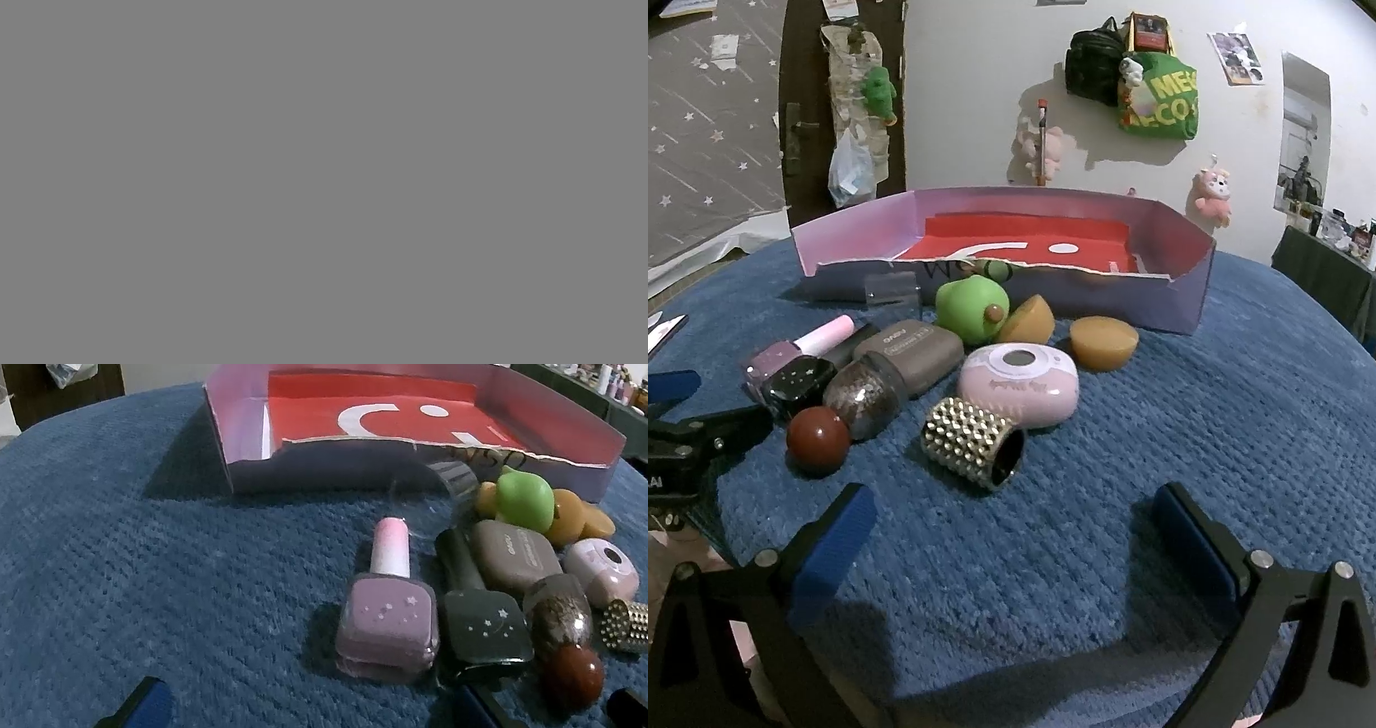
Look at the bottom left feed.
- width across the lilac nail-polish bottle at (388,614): 3.3 cm.
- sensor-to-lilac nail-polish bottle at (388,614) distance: 11.7 cm.
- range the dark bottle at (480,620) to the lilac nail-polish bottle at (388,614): 3.5 cm.
